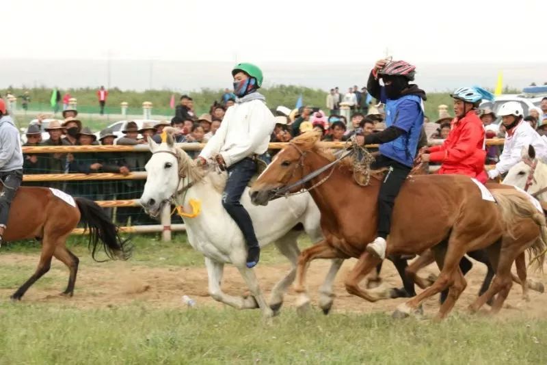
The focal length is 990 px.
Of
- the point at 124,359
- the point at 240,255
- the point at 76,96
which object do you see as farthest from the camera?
the point at 76,96

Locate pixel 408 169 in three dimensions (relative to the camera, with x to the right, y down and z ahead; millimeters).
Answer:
(1219, -114, 8961)

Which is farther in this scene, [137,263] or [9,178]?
[137,263]

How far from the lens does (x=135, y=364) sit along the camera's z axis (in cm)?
669

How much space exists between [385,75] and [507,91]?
33.1 m

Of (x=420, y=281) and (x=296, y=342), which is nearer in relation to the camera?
(x=296, y=342)

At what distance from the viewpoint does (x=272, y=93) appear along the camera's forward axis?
42281 millimetres

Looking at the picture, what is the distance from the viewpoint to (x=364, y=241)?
340 inches

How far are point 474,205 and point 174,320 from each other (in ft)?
9.78

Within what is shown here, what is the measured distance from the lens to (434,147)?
33.7 ft

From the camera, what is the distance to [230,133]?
9.38 m

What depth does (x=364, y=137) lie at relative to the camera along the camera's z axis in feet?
28.5

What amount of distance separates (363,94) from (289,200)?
23917 millimetres

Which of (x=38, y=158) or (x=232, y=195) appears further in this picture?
(x=38, y=158)

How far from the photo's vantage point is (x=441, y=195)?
902 cm

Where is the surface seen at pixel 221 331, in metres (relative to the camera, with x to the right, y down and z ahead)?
(-0.41, 1.16, 7.72)

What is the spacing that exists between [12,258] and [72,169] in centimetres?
153

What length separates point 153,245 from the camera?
46.9 feet

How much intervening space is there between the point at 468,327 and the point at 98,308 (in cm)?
359

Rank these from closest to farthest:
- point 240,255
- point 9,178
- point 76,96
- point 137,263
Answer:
point 240,255 < point 9,178 < point 137,263 < point 76,96

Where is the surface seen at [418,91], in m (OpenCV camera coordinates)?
(1.32, -0.83, 8.98)

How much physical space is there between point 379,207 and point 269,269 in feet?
14.7

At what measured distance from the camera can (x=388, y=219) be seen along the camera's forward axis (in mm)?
8625
